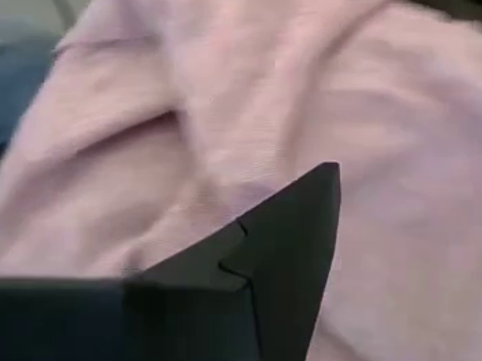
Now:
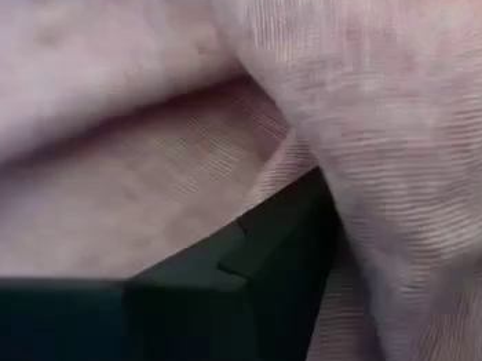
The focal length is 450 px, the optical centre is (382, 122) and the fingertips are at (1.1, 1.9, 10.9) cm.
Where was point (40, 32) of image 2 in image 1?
[96, 84]
